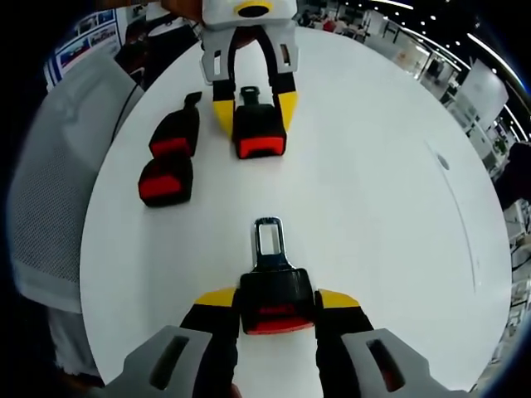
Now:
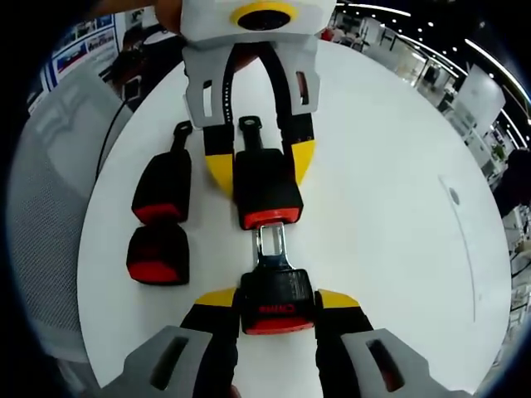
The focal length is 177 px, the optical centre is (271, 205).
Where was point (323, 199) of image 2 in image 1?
[308, 143]
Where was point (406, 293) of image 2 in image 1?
[393, 232]
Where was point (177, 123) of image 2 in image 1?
[187, 94]
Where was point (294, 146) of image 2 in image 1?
[280, 95]
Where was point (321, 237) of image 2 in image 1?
[305, 169]
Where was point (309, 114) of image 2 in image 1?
[290, 72]
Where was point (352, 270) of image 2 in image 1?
[334, 199]
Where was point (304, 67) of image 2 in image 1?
[286, 41]
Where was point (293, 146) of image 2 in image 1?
[279, 95]
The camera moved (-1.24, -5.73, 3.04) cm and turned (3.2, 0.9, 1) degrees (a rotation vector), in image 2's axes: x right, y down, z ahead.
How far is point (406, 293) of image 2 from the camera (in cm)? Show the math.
Same point in image 1: (393, 232)
Lens distortion: too large to triangulate
Depth by eye ≈ 12.8 cm
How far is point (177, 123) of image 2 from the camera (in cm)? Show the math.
Same point in image 1: (187, 94)
Lens distortion: too large to triangulate
Depth by eye ≈ 21.3 cm
